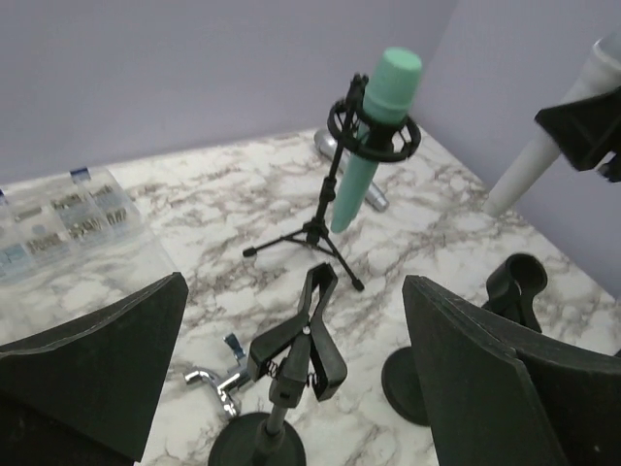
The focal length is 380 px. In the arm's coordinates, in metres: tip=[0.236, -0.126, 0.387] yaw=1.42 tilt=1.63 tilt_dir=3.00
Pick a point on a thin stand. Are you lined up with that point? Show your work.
Thin stand: pixel (307, 334)
Where the gripper would land if lowered straight down: (274, 359)
Gap right in the picture ≈ 0.016 m
Gap up in the picture ≈ 0.015 m
Picture right, in the arm's axes = (cos(yaw), sin(yaw)) = (cos(1.42), sin(1.42)) = (0.150, 0.989)
Picture up, in the arm's axes = (-sin(yaw), cos(yaw)) = (-0.989, 0.150)
Move = gap right × picture right + gap up × picture up = 0.016 × (0.150, 0.989) + 0.015 × (-0.989, 0.150) = (-0.012, 0.018) m
Target = tip + move = (0.236, -0.126) + (-0.012, 0.018) = (0.224, -0.108) m
Distance to move = √((-0.012)² + 0.018²) = 0.022 m
Lined up (within 0.02 m)? 0.022 ≥ 0.02, so no
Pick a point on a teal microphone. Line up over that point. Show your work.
Teal microphone: pixel (393, 83)
Where the gripper would land if lowered straight down: (274, 359)
Gap right in the picture ≈ 0.079 m
Gap up in the picture ≈ 0.232 m
Picture right, in the arm's axes = (cos(yaw), sin(yaw)) = (cos(1.42), sin(1.42)) = (0.150, 0.989)
Picture up, in the arm's axes = (-sin(yaw), cos(yaw)) = (-0.989, 0.150)
Move = gap right × picture right + gap up × picture up = 0.079 × (0.150, 0.989) + 0.232 × (-0.989, 0.150) = (-0.218, 0.113) m
Target = tip + move = (0.236, -0.126) + (-0.218, 0.113) = (0.018, -0.013) m
Distance to move = √((-0.218)² + 0.113²) = 0.246 m
Lined up before moving (within 0.02 m)? 0.246 ≥ 0.02, so no
